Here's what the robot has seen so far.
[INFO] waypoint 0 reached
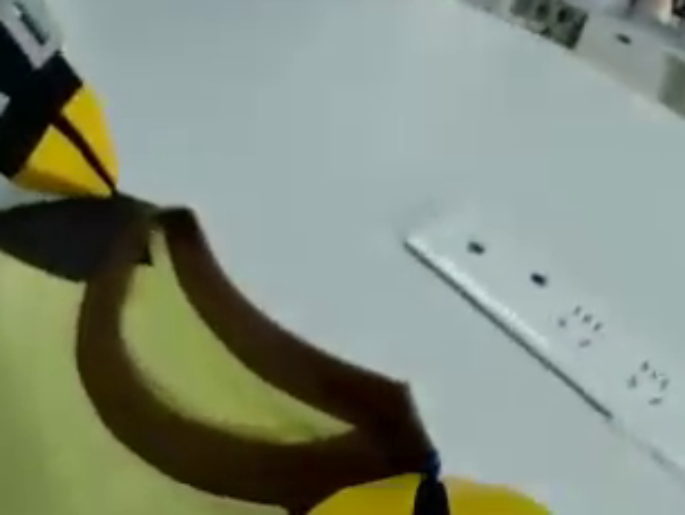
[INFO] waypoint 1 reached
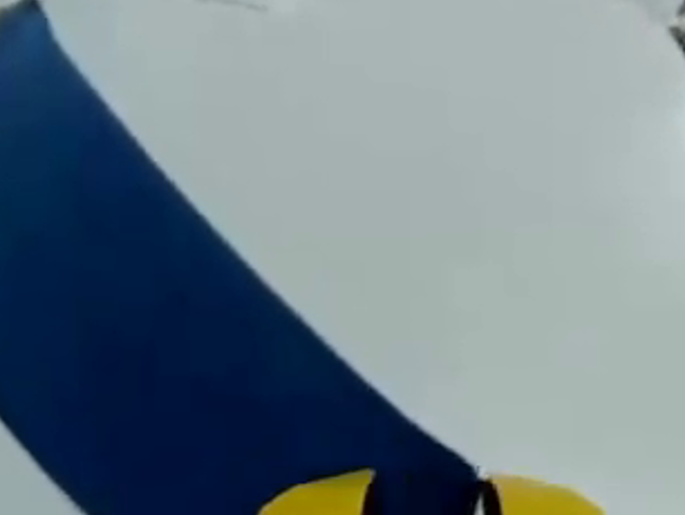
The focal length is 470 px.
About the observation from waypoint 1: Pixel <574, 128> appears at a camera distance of 279 mm.
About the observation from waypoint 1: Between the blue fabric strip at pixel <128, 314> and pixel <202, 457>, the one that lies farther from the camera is the blue fabric strip at pixel <128, 314>.
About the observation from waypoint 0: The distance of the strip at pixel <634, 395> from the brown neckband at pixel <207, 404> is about 167 mm.
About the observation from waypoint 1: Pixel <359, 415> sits 132 mm from the camera.
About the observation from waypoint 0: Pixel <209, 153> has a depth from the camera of 257 mm.
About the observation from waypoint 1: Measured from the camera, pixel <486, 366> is 157 mm away.
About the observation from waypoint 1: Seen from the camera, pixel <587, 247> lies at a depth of 204 mm.
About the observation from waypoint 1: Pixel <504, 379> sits 154 mm from the camera.
